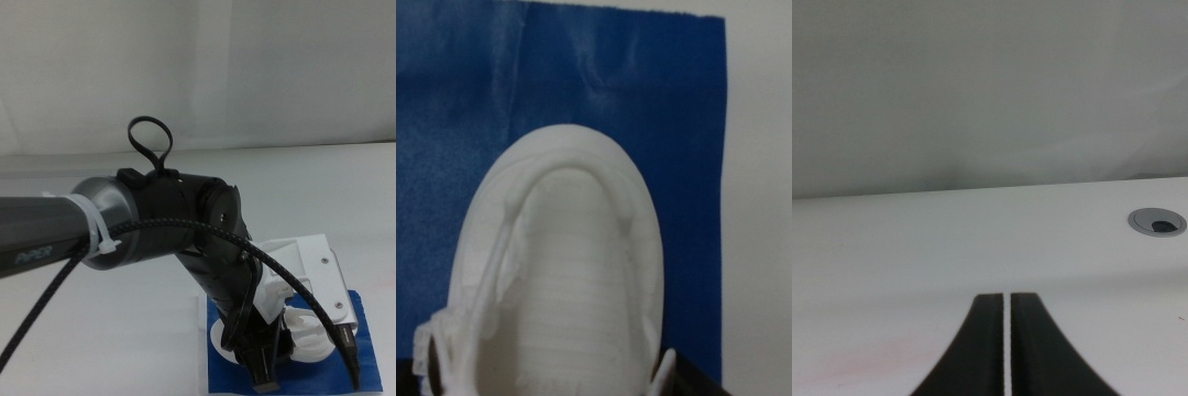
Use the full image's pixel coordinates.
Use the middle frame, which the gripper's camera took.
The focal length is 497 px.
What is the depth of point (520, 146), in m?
0.145
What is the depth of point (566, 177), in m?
0.131
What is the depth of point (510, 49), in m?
0.145
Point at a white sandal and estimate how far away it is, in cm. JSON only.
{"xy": [556, 279], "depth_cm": 12.0}
